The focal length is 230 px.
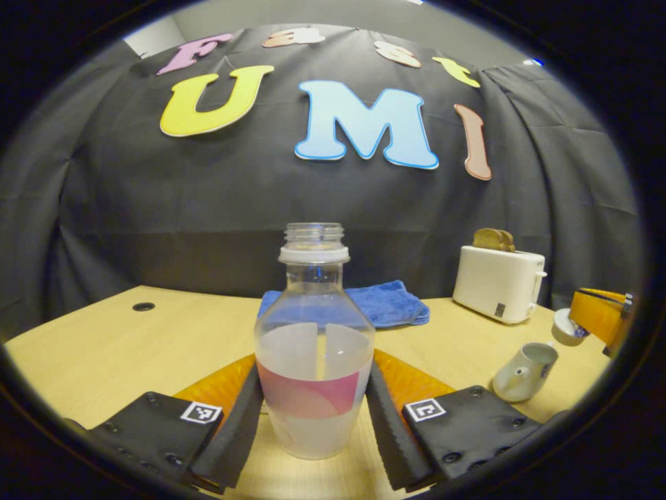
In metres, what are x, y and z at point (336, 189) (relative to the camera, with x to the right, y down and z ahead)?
(0.009, -0.159, 0.495)

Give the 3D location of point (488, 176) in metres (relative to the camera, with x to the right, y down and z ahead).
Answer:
(0.521, -0.275, 0.562)

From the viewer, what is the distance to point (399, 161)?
0.50 m

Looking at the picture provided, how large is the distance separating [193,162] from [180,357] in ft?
1.66

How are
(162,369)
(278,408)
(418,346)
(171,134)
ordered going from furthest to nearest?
(171,134)
(418,346)
(162,369)
(278,408)

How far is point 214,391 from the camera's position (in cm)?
7.4

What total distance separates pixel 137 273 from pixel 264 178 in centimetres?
50.5

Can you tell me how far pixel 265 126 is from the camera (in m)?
0.46

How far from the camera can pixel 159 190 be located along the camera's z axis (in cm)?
43.6

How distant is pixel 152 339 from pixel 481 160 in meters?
0.99

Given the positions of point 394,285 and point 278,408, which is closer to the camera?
point 278,408

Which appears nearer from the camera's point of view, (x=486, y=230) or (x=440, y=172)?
(x=486, y=230)

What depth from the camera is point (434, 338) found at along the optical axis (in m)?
0.34

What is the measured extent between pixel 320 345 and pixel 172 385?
0.837 feet

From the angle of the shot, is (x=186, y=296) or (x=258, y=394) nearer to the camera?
(x=258, y=394)

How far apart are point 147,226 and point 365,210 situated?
1.912ft

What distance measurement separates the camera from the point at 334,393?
3.31 inches

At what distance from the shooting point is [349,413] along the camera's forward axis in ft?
0.31

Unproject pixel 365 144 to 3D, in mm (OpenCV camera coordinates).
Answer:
(88, -294, 485)

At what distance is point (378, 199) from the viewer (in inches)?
20.11

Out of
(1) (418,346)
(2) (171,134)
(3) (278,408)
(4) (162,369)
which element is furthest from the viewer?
(2) (171,134)

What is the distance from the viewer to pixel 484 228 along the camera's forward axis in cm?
57.6

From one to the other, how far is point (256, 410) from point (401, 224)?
519 millimetres
